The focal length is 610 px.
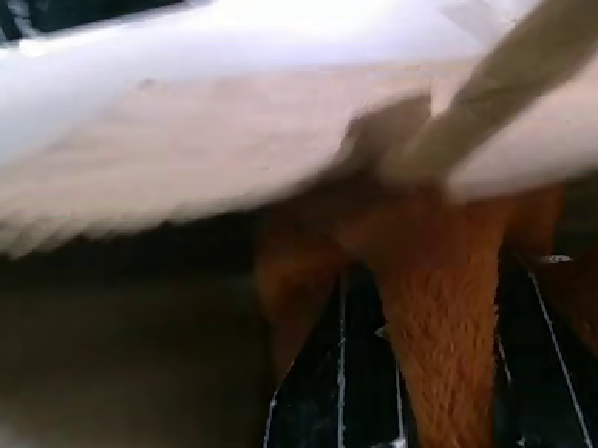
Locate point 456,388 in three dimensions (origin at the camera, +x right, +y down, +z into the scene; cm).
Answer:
(1.6, 1.7, 6.2)

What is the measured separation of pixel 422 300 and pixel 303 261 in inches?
1.27

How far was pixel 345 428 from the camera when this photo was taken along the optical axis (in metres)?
0.06

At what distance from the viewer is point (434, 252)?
0.225ft

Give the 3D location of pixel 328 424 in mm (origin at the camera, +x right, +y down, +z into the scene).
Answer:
(3, 20, 61)

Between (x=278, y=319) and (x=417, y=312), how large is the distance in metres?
0.04

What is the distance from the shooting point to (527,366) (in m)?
0.06

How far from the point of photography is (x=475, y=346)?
6.4 centimetres

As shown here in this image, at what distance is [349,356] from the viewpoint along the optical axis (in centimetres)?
6.7

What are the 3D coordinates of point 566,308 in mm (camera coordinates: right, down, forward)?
(37, 12, 81)

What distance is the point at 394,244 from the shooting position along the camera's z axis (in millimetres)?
72

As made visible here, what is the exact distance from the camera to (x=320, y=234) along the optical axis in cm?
9.2

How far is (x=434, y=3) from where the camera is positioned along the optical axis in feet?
1.38

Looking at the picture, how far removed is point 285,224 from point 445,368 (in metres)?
0.04

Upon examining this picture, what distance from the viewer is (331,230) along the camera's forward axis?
0.09 m

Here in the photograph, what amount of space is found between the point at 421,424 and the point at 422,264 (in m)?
0.02
